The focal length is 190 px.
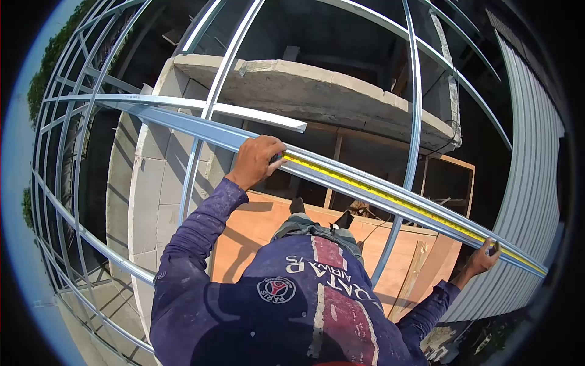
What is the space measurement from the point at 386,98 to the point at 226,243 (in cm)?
165.6

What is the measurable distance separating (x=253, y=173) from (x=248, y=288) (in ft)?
0.818

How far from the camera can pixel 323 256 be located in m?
0.377

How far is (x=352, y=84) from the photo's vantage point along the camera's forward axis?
811 millimetres

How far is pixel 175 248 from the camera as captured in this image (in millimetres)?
308

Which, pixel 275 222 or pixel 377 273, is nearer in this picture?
pixel 377 273

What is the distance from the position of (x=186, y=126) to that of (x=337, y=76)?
0.739 meters

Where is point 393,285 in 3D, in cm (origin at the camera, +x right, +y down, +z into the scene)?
(88.2, 86.8, 117.0)

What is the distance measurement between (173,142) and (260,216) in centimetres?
89.2

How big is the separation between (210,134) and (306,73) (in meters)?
0.547

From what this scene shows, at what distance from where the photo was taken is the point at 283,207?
150.3cm

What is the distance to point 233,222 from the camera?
1557 mm

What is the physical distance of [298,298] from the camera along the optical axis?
19.0 centimetres

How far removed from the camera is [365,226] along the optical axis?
1302 millimetres

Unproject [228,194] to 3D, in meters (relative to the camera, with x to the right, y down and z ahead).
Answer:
(-0.122, 0.032, 0.383)

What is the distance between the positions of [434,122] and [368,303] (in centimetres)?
113.1

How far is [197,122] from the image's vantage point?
63.7 cm

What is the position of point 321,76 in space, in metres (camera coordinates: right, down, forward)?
(0.177, -0.504, 0.809)

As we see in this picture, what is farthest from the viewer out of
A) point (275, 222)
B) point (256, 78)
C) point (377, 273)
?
point (275, 222)

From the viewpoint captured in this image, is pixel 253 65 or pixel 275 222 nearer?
pixel 253 65

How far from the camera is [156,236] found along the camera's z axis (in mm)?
982

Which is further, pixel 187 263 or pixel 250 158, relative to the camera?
pixel 250 158

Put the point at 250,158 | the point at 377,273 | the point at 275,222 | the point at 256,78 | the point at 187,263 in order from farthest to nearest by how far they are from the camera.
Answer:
the point at 275,222
the point at 256,78
the point at 377,273
the point at 250,158
the point at 187,263
